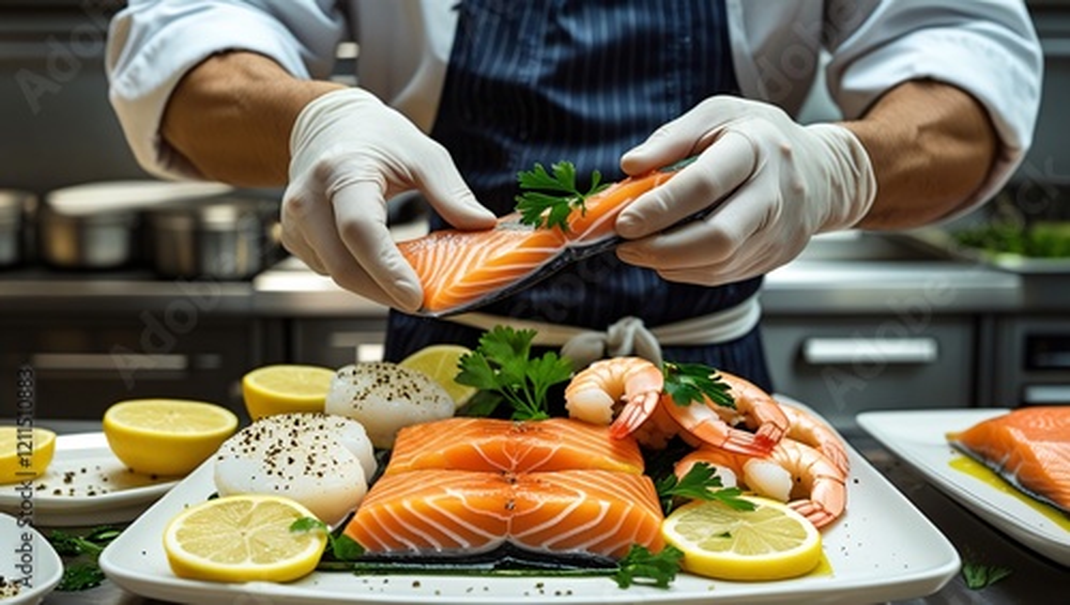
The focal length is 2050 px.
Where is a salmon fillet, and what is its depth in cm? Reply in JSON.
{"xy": [508, 514], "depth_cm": 87.4}
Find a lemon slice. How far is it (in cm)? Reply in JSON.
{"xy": [242, 539], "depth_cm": 84.6}
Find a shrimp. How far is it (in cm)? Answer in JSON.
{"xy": [799, 477], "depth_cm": 94.0}
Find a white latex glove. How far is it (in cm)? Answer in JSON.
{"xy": [750, 189], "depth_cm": 95.4}
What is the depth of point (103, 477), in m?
0.98
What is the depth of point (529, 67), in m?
1.17
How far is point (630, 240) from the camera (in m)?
0.94
